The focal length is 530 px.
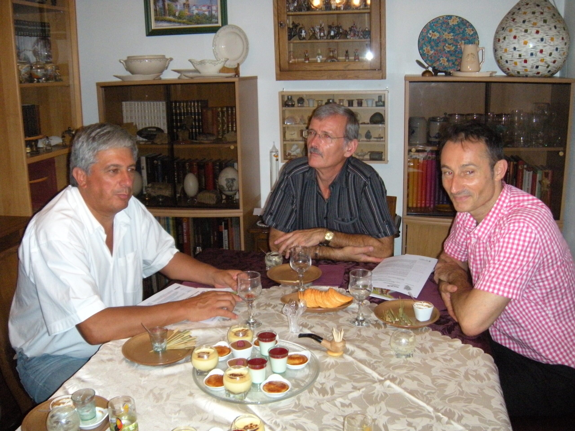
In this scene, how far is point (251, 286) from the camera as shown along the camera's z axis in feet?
5.65

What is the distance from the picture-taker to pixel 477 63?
11.2 ft

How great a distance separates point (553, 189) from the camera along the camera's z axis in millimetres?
3477

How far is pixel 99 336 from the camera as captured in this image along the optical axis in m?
1.66

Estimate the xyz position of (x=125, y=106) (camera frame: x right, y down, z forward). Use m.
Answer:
(-1.19, -0.80, 3.87)

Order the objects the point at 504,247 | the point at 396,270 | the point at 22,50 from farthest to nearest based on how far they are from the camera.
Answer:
1. the point at 22,50
2. the point at 396,270
3. the point at 504,247

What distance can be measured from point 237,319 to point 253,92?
8.05 ft

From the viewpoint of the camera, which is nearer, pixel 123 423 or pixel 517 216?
pixel 123 423

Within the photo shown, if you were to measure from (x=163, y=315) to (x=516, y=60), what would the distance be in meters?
2.77

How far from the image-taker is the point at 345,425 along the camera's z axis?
1171 mm

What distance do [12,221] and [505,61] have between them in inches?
126

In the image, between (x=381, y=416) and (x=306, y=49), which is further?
(x=306, y=49)

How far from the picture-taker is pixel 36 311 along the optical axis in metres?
1.90

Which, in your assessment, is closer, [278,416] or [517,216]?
[278,416]

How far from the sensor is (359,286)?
5.73 feet

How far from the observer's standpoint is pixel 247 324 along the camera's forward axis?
172 cm

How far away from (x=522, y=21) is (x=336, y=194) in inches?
65.8

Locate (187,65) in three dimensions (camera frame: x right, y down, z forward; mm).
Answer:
(-771, -1157, 4051)

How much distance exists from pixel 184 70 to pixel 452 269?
2500 mm

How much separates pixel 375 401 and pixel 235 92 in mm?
2703

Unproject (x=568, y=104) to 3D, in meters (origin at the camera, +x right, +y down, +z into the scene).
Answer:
(1.77, -0.70, 3.30)

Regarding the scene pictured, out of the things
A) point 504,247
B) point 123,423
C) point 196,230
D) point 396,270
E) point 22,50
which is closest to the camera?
point 123,423

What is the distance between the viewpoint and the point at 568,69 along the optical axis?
3465 mm
